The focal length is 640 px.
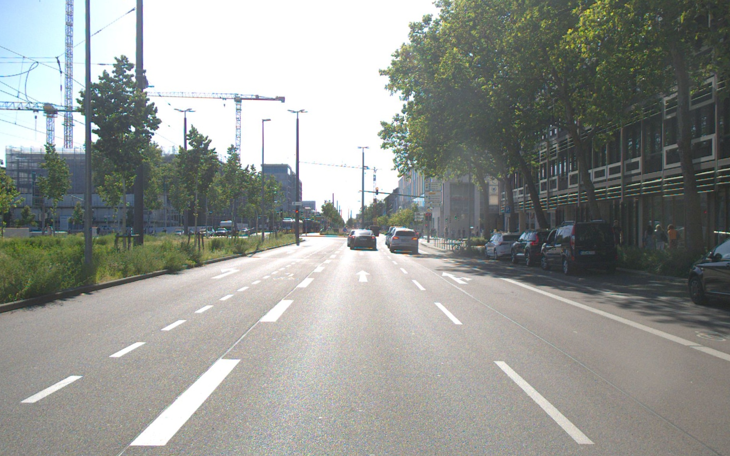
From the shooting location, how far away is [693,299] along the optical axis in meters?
14.4

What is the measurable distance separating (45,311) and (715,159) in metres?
28.4

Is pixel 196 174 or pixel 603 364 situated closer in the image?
pixel 603 364

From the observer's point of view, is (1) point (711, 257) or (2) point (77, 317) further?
(1) point (711, 257)

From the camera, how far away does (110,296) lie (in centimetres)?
1310

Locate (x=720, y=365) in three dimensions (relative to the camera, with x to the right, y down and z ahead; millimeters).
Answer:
(4095, 1515, 7350)

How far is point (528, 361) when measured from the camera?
735cm

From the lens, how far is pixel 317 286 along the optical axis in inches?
638

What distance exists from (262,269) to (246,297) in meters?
8.55

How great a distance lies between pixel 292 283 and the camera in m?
16.7

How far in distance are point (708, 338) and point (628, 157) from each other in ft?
118

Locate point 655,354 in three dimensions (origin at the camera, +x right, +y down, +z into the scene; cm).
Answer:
(361, 150, 793)

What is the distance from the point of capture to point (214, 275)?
18.8 meters

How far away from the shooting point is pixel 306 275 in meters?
19.5

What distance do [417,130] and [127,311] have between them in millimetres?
35651

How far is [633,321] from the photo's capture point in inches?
418

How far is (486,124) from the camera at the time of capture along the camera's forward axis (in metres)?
30.5

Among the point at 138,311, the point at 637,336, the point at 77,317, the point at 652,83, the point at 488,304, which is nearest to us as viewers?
the point at 637,336

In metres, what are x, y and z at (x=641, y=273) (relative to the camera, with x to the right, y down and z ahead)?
(9.31, 1.45, 21.50)

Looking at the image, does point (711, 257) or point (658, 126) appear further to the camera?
point (658, 126)

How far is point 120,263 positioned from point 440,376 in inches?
512

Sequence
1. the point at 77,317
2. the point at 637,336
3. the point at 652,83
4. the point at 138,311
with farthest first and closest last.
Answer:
the point at 652,83, the point at 138,311, the point at 77,317, the point at 637,336

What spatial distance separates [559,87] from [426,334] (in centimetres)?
2379
